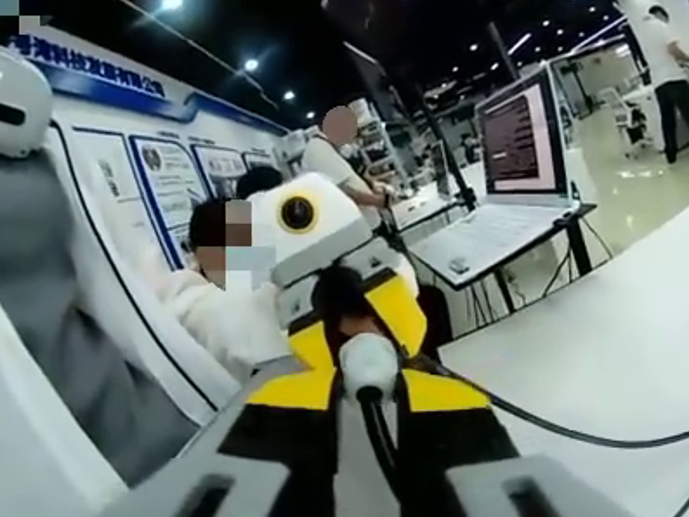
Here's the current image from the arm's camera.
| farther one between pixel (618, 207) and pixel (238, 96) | pixel (238, 96) |
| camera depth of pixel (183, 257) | 1.93 meters |
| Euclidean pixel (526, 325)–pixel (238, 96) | 3.74 meters |
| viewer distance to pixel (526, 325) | 0.56 meters |
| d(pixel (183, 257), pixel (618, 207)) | 3.25 meters |
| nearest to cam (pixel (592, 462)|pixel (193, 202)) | pixel (592, 462) |
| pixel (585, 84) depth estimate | 4.06 meters |
